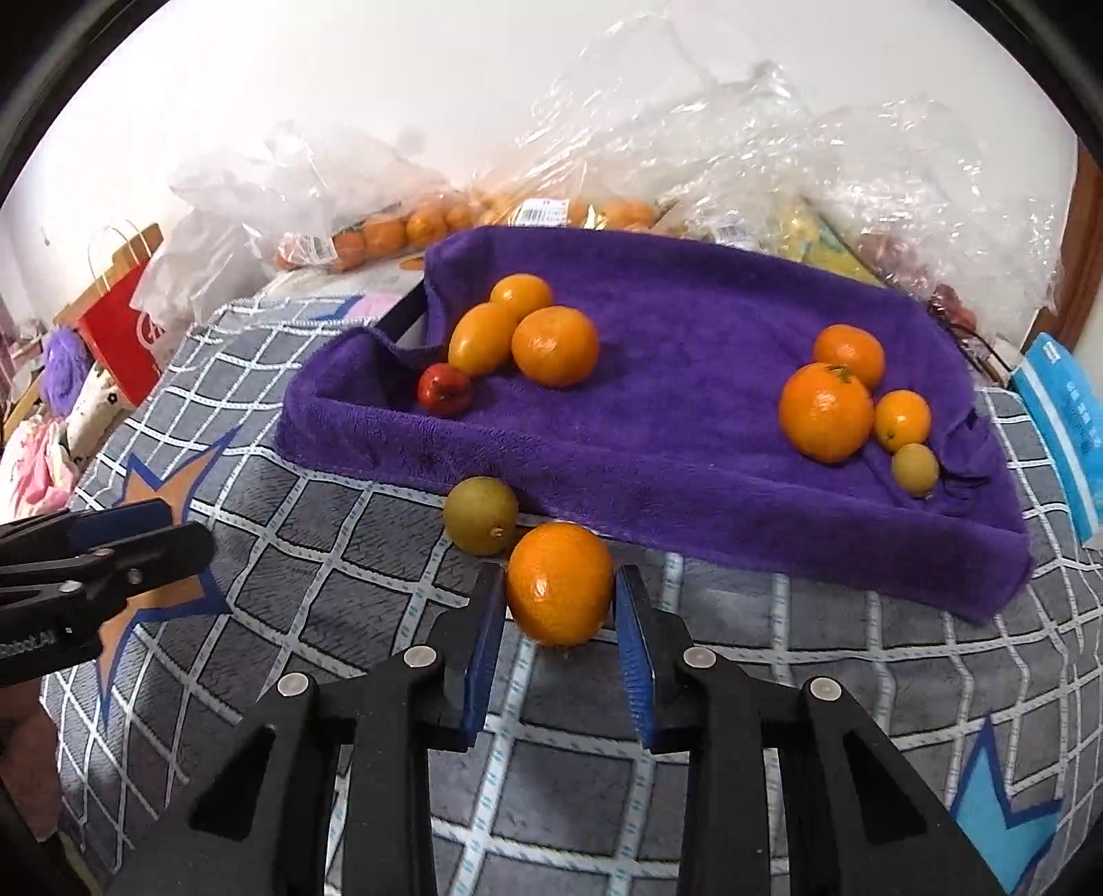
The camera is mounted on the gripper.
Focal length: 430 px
**Question:** depth check: the purple towel at (690, 387) vs the green fruit at (481, 515), which is farther
**Answer:** purple towel

**Question:** I'm trying to figure out if the orange at (560, 583) or the checked blanket at (331, 545) is closer to the camera. Which?
**Answer:** orange

**Question:** Straight-line distance, the checked blanket at (331, 545) to the orange at (560, 583) in centimeters? A rough figure will do.
**Answer:** 10

**Question:** In the real world, how wide is the orange at (560, 583) in centimeters? A rough figure will do.
**Answer:** 3

